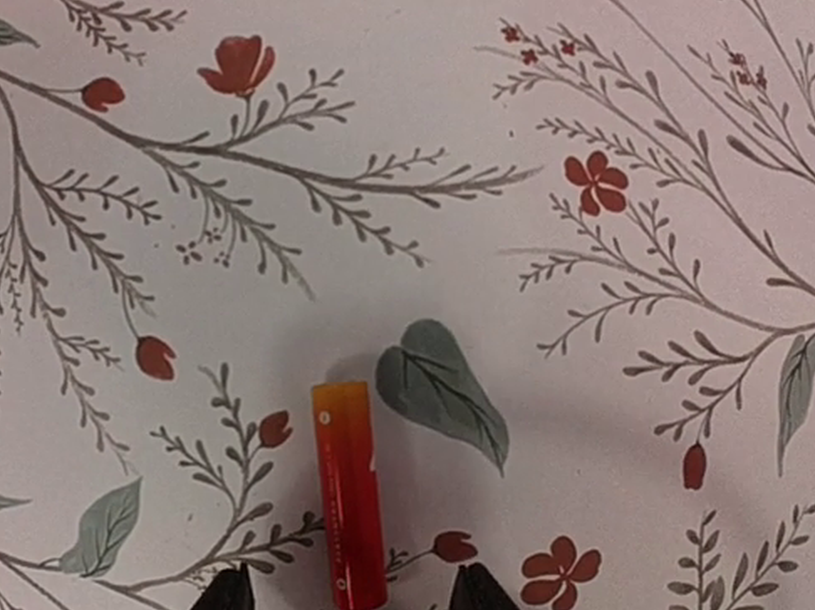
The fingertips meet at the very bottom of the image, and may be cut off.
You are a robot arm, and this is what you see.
forward gap from the jaw tips along the gripper's axis to the red battery at 342,403 ... 2.1 centimeters.
alignment offset from the tool axis to the red battery at 342,403 ... Left by 0.1 centimeters / up by 2.8 centimeters.
